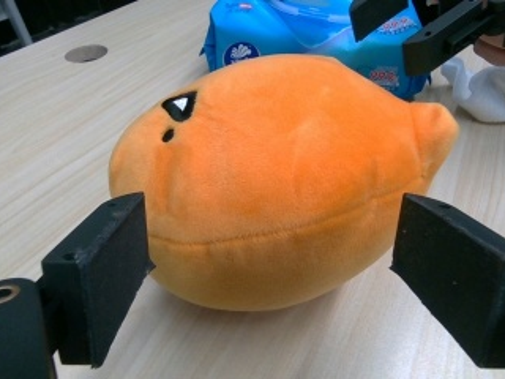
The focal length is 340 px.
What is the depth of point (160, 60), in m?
0.390
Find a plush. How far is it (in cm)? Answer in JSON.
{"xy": [278, 172], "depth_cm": 11.4}
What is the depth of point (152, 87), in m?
0.349
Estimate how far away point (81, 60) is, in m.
0.398
